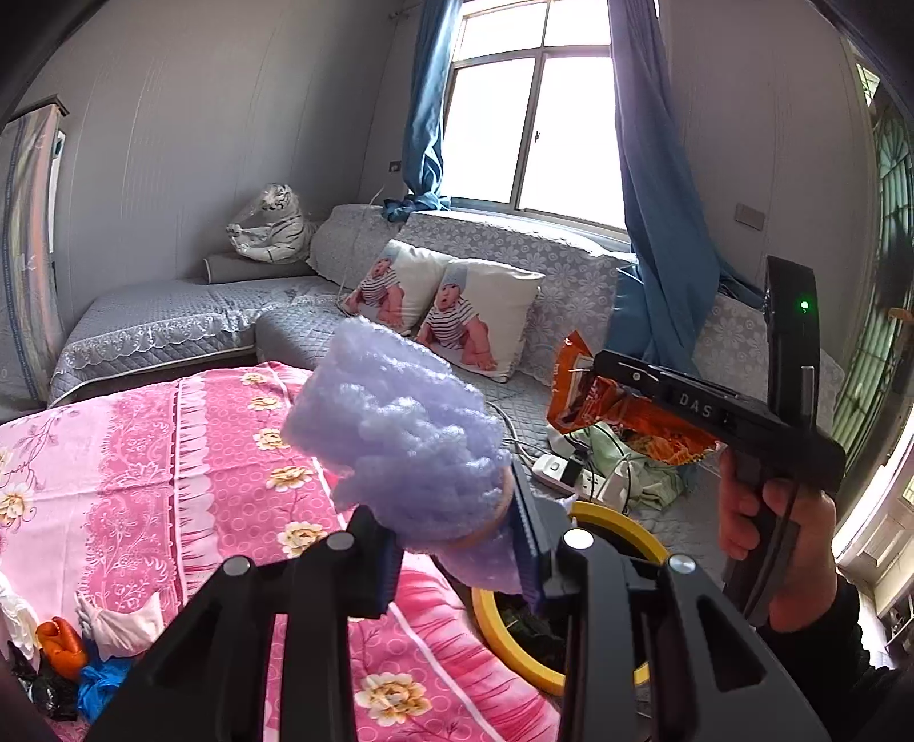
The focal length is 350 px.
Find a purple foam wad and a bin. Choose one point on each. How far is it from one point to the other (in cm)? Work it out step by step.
Purple foam wad: at (395, 434), depth ≈ 8.3 cm
Bin: at (616, 531), depth ≈ 42.1 cm
Difference across the image ≈ 29.8 cm
Depth difference = 42.1 - 8.3 = 33.8 cm
Total distance = √(difference across the image² + depth difference²) = √(29.8² + 33.8²) = 45.1 cm
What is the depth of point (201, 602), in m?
0.050
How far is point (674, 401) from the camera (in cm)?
15.9
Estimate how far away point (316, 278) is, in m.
1.946
